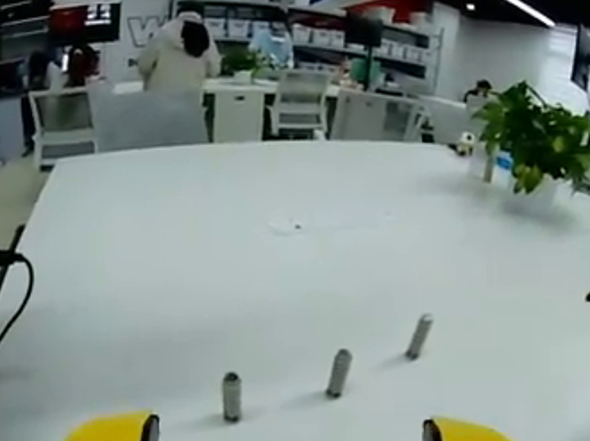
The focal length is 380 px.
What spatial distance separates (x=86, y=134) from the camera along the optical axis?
2148 mm

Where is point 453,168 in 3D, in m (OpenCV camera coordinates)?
(0.537, -0.183, 1.201)

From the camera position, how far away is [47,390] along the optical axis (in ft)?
0.946

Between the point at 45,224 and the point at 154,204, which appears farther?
the point at 154,204

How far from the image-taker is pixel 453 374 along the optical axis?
0.369 m

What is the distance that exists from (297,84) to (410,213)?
2.558m

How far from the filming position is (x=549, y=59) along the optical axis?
16.184 feet

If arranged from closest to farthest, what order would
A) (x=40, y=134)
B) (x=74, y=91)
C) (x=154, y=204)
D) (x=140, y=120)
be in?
1. (x=154, y=204)
2. (x=140, y=120)
3. (x=74, y=91)
4. (x=40, y=134)

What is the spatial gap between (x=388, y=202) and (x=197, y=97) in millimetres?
893

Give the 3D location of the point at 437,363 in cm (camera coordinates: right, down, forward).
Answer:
(16.1, 15.9, 38.2)

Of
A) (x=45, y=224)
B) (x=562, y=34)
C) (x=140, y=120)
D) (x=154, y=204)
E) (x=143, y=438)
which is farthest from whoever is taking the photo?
(x=562, y=34)

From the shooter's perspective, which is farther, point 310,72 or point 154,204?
point 310,72

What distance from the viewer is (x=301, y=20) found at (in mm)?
5305

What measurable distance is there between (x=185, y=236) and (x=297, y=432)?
393 millimetres

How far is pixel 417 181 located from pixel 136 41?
5.613 m

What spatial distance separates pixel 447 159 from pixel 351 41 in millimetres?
3362

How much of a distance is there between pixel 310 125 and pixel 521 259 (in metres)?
2.708

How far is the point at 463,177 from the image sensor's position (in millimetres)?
1112

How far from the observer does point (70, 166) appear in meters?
0.909

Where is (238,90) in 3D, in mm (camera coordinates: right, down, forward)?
(-453, -1058, 2904)

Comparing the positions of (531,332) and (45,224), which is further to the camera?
(45,224)

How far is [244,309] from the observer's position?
1.464 feet

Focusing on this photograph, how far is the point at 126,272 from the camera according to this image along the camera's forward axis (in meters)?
0.491
